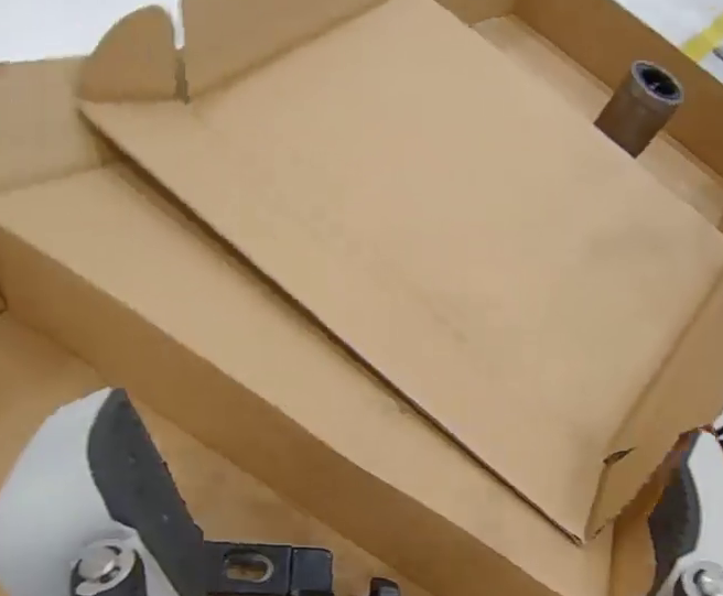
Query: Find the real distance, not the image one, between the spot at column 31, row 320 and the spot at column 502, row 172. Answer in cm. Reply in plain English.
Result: About 27.3 centimeters.
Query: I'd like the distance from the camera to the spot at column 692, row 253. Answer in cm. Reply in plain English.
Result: The spot at column 692, row 253 sits about 34.0 centimeters away.
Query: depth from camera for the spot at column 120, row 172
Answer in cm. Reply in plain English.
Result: Close to 28.6 centimeters.
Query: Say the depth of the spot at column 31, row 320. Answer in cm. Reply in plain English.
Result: Close to 26.6 centimeters.
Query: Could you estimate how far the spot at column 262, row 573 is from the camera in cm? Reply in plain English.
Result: Somewhere near 20.1 centimeters.
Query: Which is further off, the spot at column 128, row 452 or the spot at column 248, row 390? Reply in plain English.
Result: The spot at column 248, row 390 is further.
